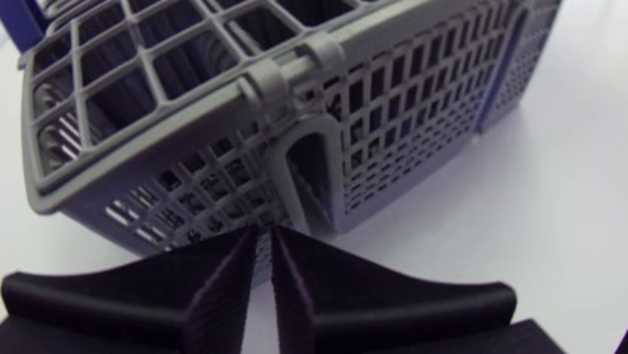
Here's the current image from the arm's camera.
Report the depth value at the spot at 380,189. Roughly is fine. Answer: 15 cm.
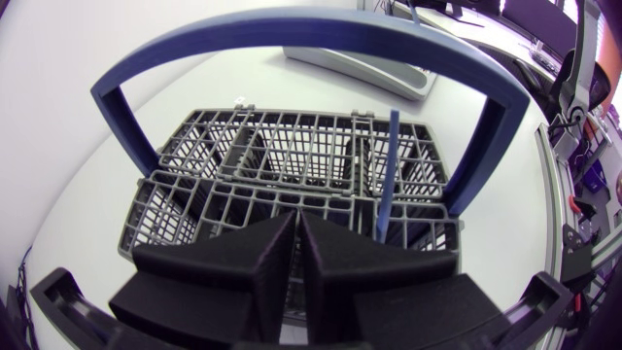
Report the depth value at the spot at 443,87. Roughly is fine. Answer: 39 cm.
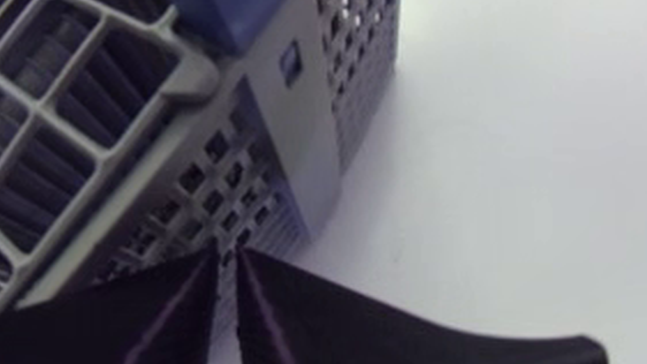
Report the depth value at the spot at 229,28. Roughly is fine. Answer: 8 cm.
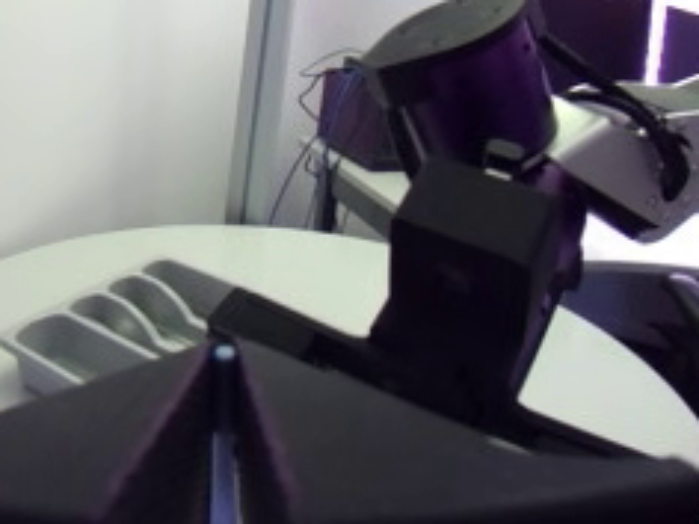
Report the depth value at the spot at 220,128. Roughly is fine. Answer: 143 cm.
